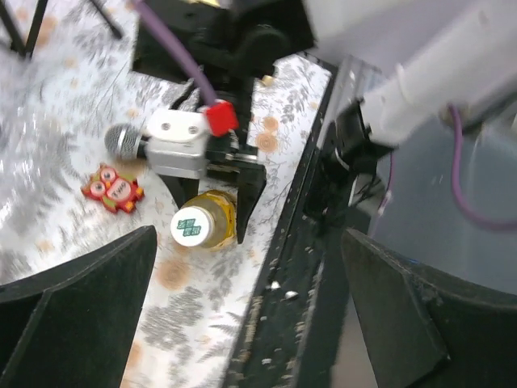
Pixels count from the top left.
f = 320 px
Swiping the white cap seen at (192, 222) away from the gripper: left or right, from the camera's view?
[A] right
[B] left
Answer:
[B]
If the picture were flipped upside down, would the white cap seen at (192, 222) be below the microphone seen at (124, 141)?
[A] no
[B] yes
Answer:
[A]
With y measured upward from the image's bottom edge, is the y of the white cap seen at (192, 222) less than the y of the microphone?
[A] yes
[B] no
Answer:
[A]
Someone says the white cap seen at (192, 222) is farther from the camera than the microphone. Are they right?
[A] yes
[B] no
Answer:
[B]
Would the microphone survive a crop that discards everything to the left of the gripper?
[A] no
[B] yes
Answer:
[A]
